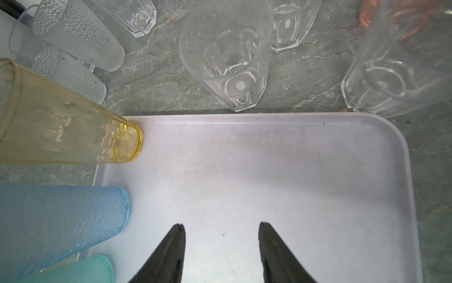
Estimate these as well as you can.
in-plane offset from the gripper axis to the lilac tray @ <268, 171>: right: 58 millimetres, down: 26 millimetres
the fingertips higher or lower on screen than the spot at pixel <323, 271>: higher
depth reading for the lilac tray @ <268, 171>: 184 millimetres
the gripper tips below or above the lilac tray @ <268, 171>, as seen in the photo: below
